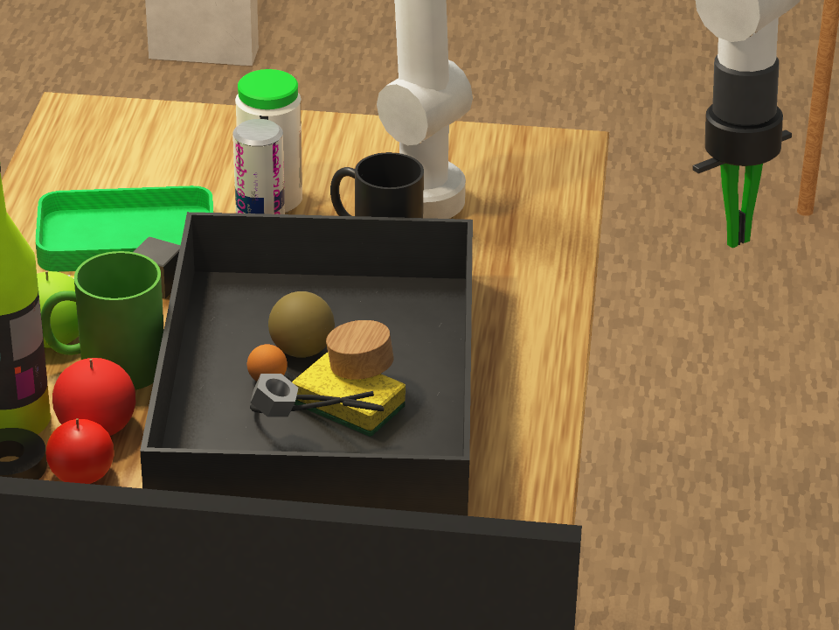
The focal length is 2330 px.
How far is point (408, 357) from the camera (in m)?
2.366
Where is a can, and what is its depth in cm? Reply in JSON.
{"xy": [259, 167], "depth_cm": 246.8}
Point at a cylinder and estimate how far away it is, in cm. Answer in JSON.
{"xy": [359, 349], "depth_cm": 226.6}
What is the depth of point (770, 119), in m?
2.236
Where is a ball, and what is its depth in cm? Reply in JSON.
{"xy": [266, 361], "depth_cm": 230.0}
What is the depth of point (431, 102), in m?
2.489
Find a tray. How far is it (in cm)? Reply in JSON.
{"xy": [111, 220], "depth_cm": 256.3}
